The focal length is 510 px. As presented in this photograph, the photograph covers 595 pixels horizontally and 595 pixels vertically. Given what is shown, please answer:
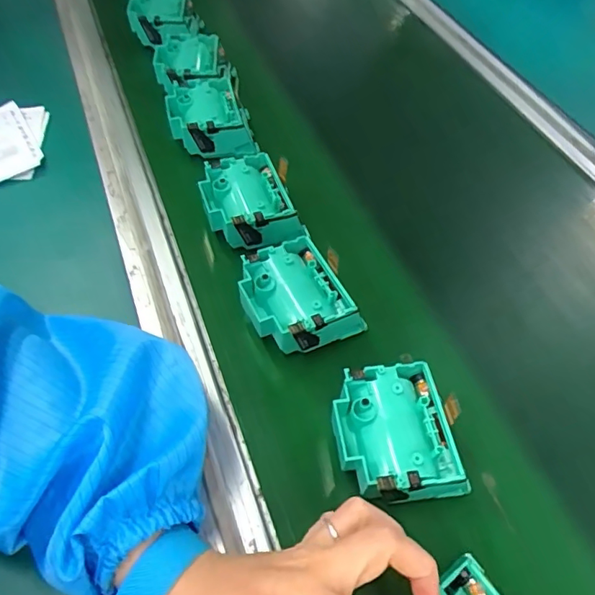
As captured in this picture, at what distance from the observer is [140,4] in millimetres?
637

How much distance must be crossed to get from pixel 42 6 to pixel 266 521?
2.244 feet

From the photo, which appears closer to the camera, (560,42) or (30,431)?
(30,431)

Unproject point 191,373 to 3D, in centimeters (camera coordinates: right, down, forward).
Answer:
(-6.1, 4.3, 29.3)

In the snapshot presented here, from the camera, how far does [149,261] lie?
41.0cm

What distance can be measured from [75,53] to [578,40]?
1.24 metres

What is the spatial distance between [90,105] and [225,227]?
270 mm

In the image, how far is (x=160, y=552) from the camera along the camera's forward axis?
0.24 m

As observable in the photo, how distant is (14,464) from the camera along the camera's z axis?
0.829ft

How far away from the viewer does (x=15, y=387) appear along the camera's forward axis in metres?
0.27

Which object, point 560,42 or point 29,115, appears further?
point 560,42

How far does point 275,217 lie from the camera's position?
40.0 centimetres

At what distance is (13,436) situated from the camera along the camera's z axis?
26.1cm

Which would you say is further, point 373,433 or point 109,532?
point 373,433

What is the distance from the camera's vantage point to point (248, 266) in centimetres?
36.6

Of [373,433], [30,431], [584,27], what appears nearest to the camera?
[30,431]

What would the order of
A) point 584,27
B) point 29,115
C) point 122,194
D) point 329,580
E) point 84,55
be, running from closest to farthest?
point 329,580
point 122,194
point 29,115
point 84,55
point 584,27

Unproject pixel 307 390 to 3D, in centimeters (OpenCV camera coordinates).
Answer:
(0.7, 6.4, 35.5)

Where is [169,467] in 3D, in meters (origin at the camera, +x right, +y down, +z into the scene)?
(-0.063, 0.083, 0.251)

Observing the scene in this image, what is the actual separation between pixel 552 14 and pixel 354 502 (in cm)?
137.1

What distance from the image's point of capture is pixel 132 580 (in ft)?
0.77

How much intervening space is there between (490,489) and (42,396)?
0.879 ft

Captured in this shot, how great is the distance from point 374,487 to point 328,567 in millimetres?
64
